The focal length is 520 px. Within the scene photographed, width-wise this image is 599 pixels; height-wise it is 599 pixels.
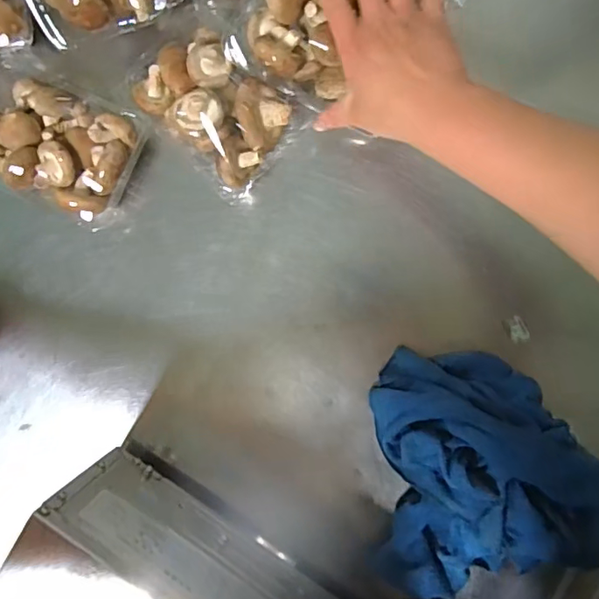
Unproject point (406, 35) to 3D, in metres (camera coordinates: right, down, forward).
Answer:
(0.077, -0.193, 0.375)

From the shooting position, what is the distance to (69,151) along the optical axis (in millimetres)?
471

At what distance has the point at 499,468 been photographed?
46.7 centimetres

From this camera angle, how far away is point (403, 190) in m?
0.525

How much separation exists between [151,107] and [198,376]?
10.65 inches

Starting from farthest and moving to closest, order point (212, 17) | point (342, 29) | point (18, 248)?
point (18, 248), point (212, 17), point (342, 29)

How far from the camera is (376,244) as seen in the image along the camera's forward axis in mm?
529

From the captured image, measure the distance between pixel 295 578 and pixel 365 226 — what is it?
335 mm

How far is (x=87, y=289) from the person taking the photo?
0.532 metres

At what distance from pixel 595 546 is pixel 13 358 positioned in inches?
23.02

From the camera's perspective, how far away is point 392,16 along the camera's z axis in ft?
1.256

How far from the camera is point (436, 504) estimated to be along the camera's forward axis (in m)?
0.496

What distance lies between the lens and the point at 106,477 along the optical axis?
0.465 meters

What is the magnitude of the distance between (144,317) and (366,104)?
306mm

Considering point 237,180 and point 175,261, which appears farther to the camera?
point 175,261

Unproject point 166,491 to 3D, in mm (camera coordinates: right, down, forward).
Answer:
(-129, 181, 503)

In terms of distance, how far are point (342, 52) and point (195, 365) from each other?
32.7 cm

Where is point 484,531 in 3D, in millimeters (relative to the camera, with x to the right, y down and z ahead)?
(155, 196, 481)

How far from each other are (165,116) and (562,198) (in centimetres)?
34.4

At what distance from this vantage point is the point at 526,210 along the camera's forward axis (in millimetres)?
331

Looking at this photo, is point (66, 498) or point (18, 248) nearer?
point (66, 498)

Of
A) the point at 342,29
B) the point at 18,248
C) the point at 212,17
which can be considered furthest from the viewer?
the point at 18,248

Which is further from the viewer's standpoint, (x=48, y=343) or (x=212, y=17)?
(x=48, y=343)
